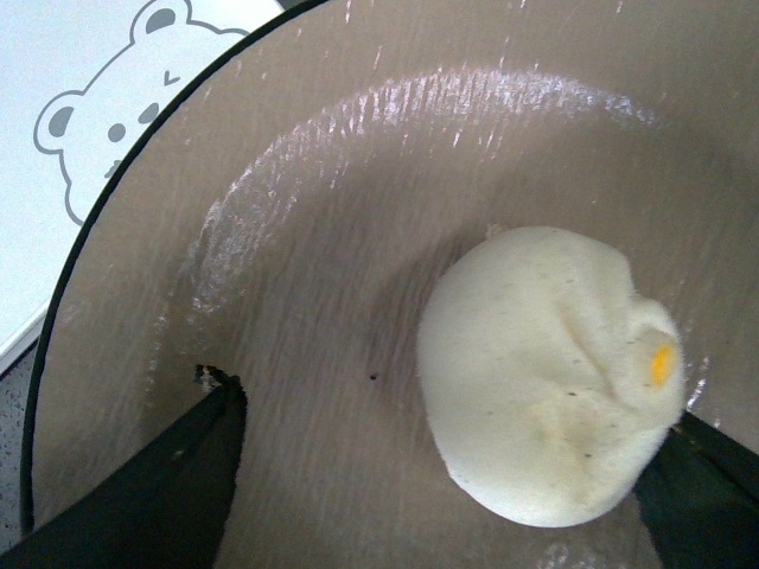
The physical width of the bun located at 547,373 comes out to 5 centimetres.
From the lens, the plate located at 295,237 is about 15 centimetres away.
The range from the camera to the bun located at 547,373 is 8 centimetres.
